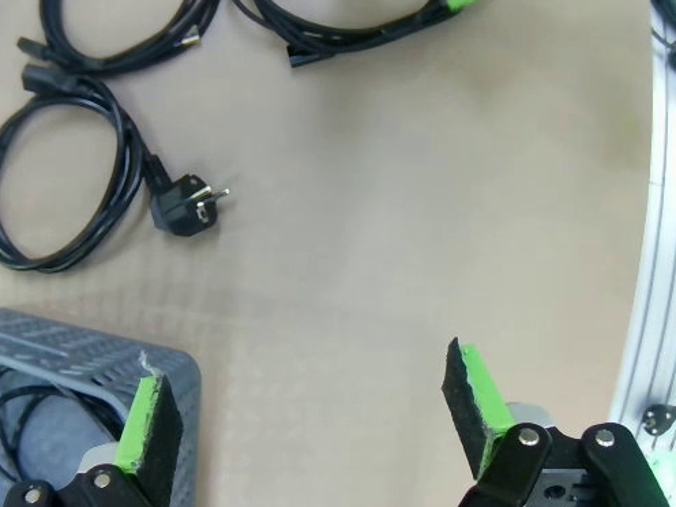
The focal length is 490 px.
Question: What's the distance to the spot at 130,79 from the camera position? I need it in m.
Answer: 0.329 metres from the camera.

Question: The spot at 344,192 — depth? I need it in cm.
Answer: 32.3 centimetres.

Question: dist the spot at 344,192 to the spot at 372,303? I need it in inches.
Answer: About 2.9 inches, straight-line.

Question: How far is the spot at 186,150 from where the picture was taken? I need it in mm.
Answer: It's about 328 millimetres away.

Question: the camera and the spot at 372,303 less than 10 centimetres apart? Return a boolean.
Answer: false

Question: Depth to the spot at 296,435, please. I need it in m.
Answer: Roughly 0.328 metres.

